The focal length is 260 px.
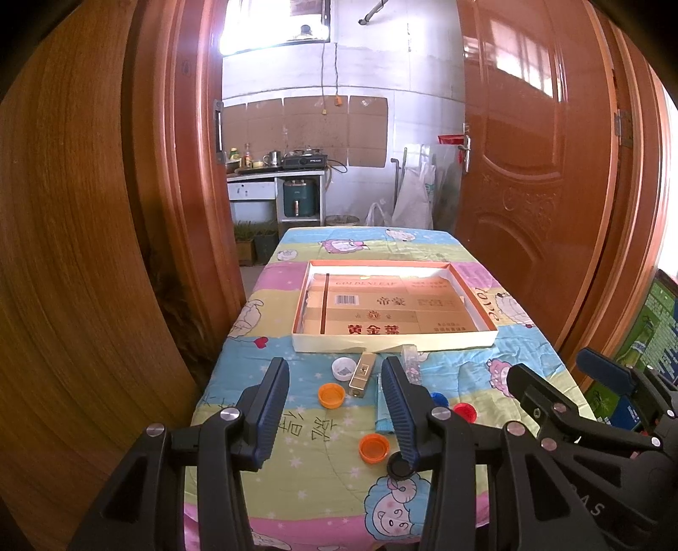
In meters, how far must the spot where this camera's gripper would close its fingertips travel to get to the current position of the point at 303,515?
0.164

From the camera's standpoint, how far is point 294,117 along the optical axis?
1.825 meters

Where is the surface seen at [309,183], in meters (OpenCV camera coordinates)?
(-0.197, -0.832, 1.790)

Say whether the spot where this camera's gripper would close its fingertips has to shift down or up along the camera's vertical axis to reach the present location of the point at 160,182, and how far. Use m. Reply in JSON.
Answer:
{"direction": "up", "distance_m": 0.163}

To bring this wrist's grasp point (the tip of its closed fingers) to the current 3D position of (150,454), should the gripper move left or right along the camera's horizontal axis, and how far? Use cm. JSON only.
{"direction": "left", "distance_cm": 5.4}

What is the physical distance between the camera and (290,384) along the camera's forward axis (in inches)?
11.77

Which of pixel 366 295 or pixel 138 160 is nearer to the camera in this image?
pixel 138 160

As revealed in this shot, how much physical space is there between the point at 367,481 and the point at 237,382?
0.627 feet

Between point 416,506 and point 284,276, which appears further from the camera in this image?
point 284,276

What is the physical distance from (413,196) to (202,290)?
1.500 m

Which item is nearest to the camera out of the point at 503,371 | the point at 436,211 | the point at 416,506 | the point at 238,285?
the point at 416,506

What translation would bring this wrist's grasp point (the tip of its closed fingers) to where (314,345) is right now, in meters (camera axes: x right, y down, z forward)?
(-0.030, 0.030, 0.209)

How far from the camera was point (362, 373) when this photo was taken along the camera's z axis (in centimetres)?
29.8

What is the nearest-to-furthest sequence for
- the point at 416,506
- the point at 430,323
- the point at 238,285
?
the point at 416,506, the point at 430,323, the point at 238,285

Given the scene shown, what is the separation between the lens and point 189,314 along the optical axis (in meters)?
0.304

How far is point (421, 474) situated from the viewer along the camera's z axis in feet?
0.656

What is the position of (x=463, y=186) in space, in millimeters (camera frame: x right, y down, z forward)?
(615, -535, 1075)

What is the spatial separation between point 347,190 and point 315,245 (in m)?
1.654

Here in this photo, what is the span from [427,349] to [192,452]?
331 millimetres

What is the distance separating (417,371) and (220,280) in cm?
30.3

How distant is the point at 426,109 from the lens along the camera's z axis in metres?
1.753

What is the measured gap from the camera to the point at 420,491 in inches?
7.23

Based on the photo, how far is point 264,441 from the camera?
2.86 inches

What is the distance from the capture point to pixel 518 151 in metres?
0.627

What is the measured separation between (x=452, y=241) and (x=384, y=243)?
0.763 feet

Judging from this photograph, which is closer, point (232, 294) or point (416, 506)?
point (416, 506)

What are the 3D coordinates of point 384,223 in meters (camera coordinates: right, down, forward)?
(0.294, -0.446, 1.524)
